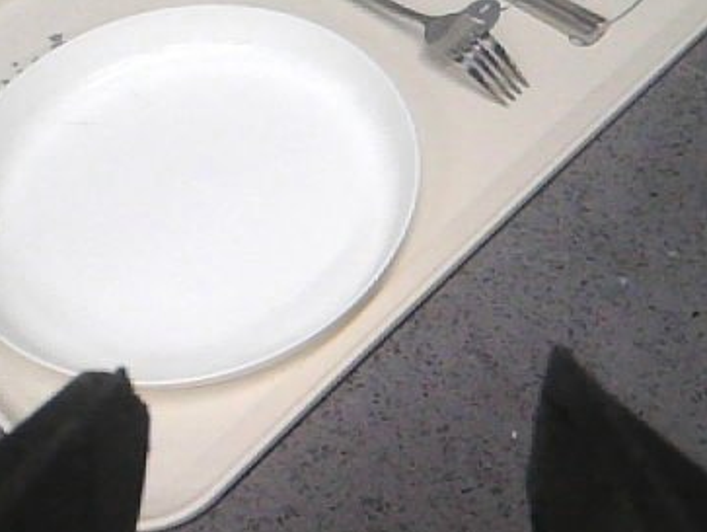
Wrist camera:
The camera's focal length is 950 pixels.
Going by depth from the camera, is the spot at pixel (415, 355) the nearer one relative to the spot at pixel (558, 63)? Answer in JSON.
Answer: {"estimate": true}
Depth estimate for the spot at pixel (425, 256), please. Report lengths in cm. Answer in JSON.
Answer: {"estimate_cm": 36.2}
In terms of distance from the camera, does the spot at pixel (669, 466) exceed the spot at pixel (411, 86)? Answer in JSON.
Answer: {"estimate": false}
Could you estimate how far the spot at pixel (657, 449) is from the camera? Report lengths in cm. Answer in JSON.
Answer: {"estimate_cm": 9.5}
